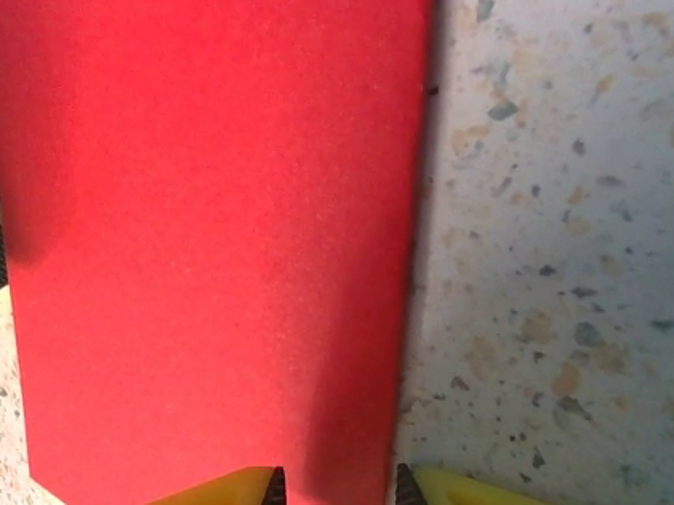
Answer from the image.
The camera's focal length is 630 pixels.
Distance of the spot at (610, 422) from the lens, in millimeters? Answer in JSON. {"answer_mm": 73}
Distance of the spot at (173, 153) from the lens, in millimeters? Answer in JSON. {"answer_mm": 101}
Distance of the spot at (114, 321) from the lens, in millimeters? Answer in JSON. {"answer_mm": 121}
Distance of the spot at (521, 302) from the lens, in millimeters? Answer in JSON. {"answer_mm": 77}
Distance of the spot at (84, 82) from the lens, in millimeters? Answer in JSON. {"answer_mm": 110}
Distance of the spot at (362, 119) from the lens, in millimeters? Answer in JSON. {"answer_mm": 81}
If I'm looking through this camera, how far away is the spot at (465, 278), in millimeters? Answer in JSON. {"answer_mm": 81}
